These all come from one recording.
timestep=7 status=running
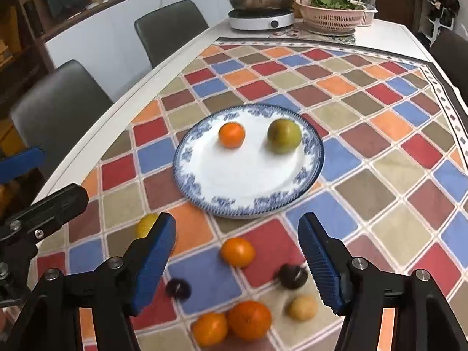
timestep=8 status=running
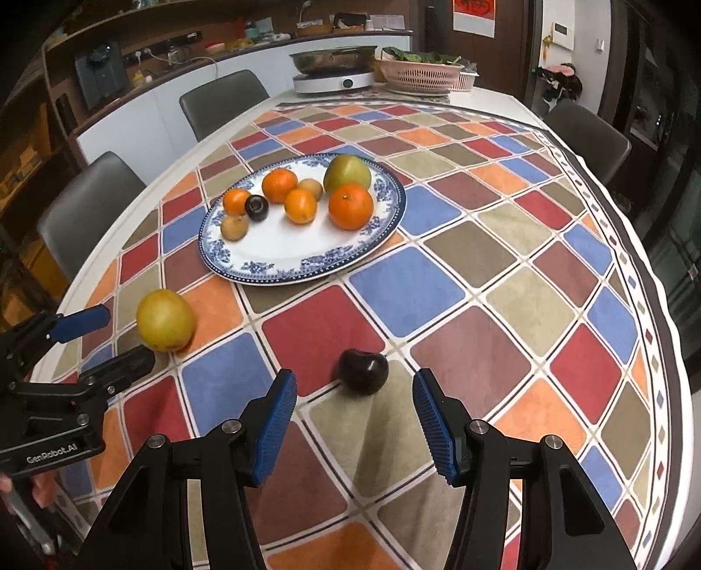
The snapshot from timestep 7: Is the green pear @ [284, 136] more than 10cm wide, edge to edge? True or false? false
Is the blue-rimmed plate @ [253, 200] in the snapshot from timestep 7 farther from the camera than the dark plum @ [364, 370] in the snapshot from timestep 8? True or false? true
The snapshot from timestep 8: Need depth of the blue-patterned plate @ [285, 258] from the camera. 22.1cm
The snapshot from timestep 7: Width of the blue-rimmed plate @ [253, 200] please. 21.6cm
